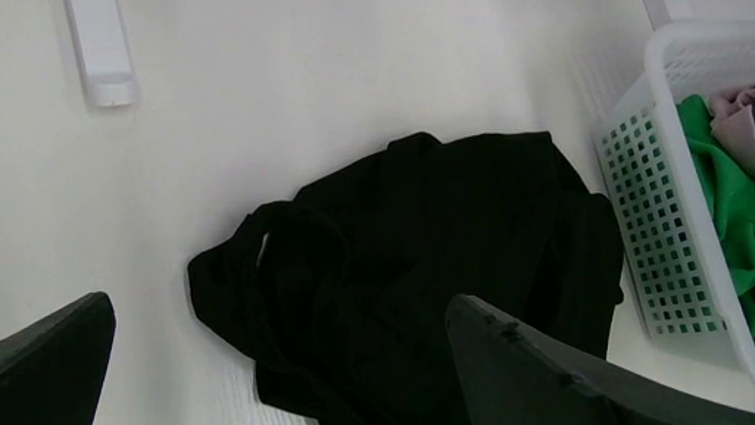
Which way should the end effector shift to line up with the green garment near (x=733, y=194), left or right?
right

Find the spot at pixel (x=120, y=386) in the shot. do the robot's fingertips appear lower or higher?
higher

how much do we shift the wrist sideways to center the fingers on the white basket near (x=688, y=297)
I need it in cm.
28.2 cm right

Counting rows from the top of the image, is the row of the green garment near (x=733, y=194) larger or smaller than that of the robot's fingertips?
smaller

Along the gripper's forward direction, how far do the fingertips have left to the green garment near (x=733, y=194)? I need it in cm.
19.1 cm

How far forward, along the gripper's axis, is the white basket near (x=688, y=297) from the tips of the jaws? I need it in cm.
14.7 cm

